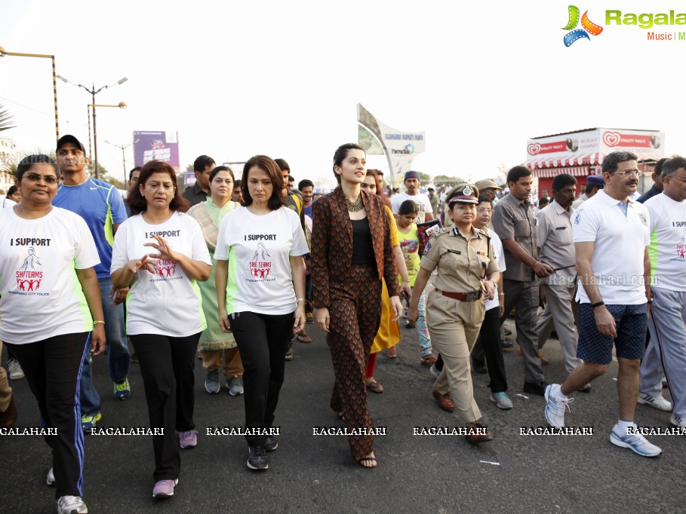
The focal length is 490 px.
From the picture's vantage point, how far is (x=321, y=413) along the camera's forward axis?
14.1ft

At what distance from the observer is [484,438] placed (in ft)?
11.8

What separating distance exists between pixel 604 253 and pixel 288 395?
9.83 ft

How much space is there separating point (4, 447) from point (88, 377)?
0.72 metres

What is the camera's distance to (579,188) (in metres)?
25.2

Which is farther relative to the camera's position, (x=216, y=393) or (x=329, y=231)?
(x=216, y=393)

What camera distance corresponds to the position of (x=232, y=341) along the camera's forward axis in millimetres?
4620

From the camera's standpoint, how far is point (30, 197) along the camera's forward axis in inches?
116

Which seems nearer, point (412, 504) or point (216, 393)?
point (412, 504)

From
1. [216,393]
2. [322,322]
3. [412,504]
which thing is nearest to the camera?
[412,504]

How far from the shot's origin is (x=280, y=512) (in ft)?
9.30

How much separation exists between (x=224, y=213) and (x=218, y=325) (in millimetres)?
1063

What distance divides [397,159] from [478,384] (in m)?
23.1

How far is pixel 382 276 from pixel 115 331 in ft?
7.79

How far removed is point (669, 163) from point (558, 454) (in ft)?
8.51

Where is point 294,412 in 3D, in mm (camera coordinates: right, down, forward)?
(-415, 1343, 4275)

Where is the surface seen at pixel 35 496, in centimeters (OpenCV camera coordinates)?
(-186, 145, 304)

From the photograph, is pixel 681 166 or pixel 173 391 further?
pixel 681 166

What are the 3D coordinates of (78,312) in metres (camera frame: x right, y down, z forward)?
(-1.57, 0.33, 2.99)

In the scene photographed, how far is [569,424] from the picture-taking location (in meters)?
3.97

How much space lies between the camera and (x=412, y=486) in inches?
123

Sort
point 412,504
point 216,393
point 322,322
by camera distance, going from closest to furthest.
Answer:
point 412,504 < point 322,322 < point 216,393

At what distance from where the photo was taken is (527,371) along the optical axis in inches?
185
